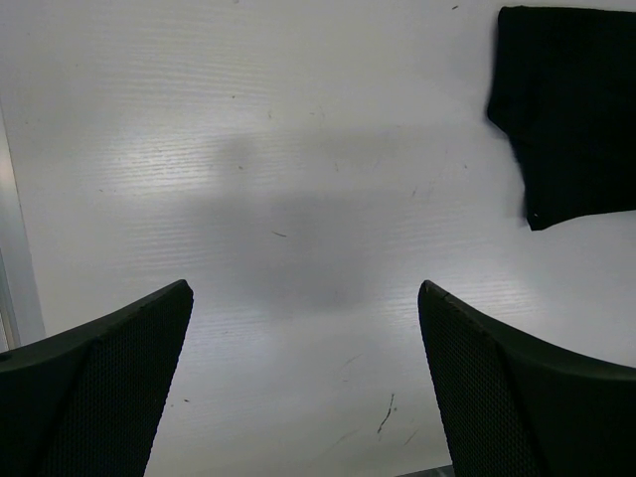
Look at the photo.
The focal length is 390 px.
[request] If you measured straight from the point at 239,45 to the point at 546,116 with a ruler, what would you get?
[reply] around 25.4 cm
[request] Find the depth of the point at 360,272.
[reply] around 32.2 cm
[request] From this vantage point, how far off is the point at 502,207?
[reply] around 33.8 cm
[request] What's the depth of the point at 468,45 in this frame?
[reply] around 30.5 cm
